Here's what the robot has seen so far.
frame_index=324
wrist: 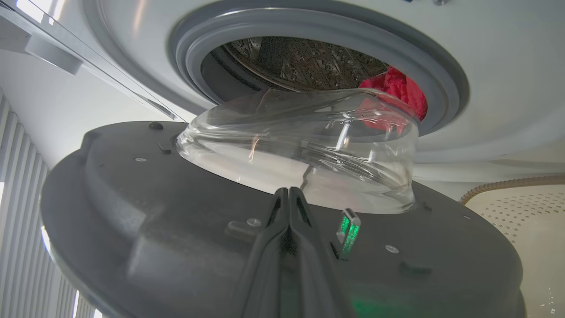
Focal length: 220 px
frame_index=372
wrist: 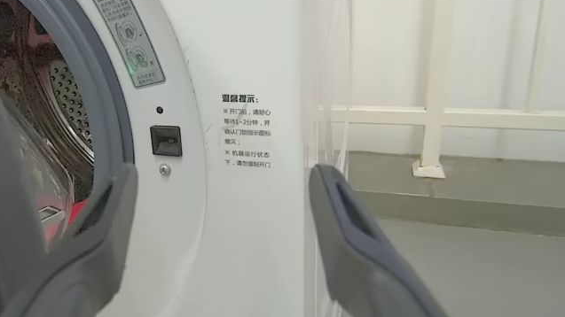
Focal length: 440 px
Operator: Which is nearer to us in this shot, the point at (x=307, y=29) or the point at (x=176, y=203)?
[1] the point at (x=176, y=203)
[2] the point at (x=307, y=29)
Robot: [2]
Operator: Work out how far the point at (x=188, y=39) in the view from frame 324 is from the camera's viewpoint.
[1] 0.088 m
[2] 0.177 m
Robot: [2]
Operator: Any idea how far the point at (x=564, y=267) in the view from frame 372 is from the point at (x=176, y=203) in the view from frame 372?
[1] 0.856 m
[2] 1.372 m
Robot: [1]
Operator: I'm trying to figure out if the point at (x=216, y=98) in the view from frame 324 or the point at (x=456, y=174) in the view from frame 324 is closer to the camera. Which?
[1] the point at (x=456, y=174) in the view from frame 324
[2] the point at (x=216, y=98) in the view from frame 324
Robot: [2]
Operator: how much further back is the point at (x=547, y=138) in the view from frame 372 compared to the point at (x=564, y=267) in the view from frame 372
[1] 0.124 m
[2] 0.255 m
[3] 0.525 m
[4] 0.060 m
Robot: [2]
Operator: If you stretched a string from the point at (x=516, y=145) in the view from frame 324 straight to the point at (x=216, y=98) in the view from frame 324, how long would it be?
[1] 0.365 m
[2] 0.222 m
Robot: [1]
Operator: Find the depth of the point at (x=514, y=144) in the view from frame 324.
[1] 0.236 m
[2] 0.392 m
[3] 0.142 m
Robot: [1]
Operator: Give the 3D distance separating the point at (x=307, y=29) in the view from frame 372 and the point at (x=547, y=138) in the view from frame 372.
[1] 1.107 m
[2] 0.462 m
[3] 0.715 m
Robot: [1]
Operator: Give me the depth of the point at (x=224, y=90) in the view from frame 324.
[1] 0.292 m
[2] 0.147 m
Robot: [1]
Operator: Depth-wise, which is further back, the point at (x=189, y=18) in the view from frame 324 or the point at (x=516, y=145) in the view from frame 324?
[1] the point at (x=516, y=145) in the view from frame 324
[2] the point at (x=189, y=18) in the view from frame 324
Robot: [1]
